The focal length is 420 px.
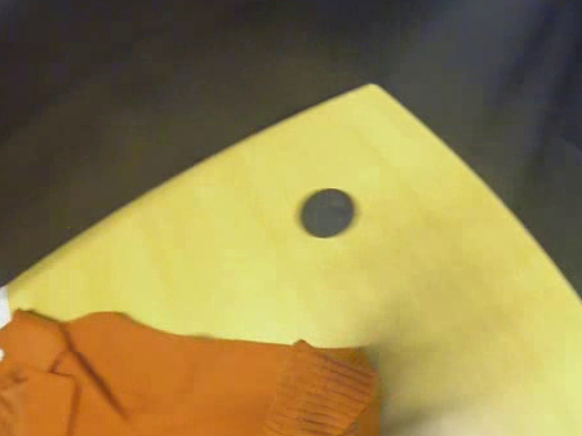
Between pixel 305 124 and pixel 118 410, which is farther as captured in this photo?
pixel 305 124

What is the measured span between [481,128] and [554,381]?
43.2 centimetres

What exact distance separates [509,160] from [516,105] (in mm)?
141

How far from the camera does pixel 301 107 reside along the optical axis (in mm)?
443

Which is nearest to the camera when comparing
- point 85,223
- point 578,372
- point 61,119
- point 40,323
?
point 578,372

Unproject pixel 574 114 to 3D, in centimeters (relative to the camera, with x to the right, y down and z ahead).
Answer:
(42.7, -20.3, 50.9)

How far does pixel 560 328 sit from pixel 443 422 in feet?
0.41

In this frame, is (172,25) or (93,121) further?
(93,121)

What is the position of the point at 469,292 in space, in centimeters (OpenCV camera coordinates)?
(14.1, 6.1, 30.1)

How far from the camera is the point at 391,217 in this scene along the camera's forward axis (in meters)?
0.36

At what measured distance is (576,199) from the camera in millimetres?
587

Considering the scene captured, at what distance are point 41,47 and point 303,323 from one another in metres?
0.31

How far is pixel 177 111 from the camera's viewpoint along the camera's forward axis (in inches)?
14.09

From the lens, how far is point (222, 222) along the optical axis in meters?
0.40

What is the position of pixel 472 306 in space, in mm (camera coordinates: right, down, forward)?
(142, 73, 294)

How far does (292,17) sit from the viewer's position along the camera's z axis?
12.59 inches

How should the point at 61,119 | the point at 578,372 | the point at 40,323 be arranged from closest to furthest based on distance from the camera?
the point at 578,372 < the point at 61,119 < the point at 40,323

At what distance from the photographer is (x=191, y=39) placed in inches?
11.61

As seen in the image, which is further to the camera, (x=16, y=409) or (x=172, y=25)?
(x=16, y=409)

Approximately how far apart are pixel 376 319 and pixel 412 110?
0.32 metres

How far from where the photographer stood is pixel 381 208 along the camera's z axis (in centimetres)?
36.6

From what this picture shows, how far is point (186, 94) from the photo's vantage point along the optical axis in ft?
1.13

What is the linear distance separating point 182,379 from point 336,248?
7.18 inches
